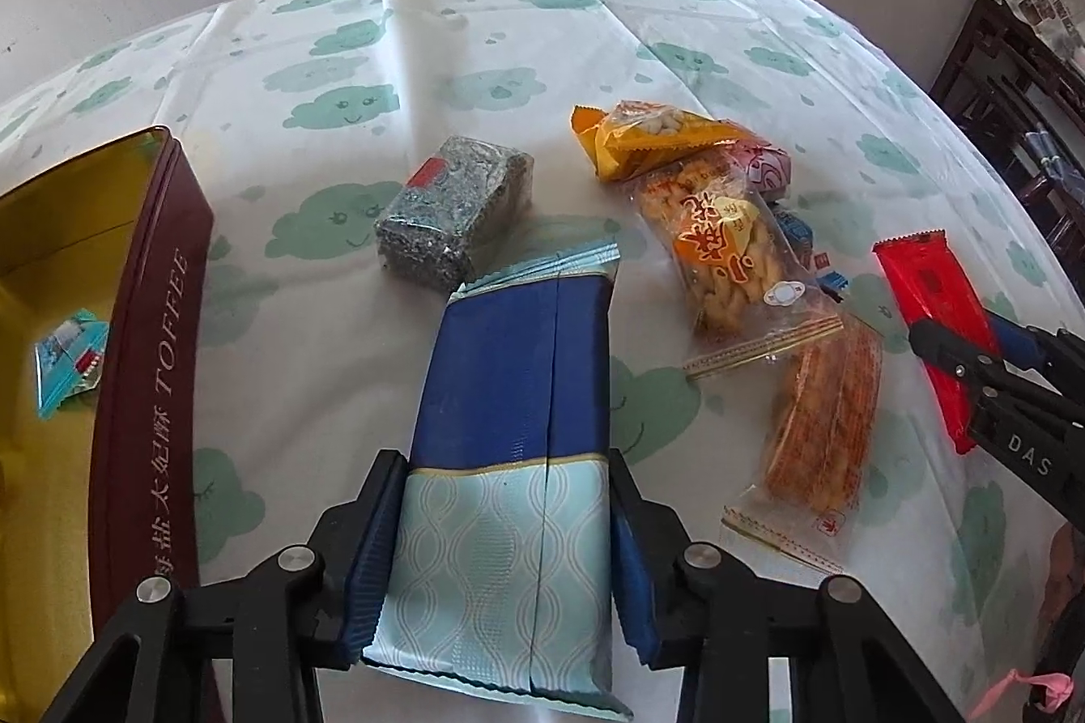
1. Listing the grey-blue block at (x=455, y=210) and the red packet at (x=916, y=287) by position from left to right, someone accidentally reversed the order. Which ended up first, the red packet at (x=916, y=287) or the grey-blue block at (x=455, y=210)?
the red packet
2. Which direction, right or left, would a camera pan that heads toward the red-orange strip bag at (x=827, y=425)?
right
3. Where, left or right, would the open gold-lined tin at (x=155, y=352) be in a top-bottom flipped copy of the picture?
left
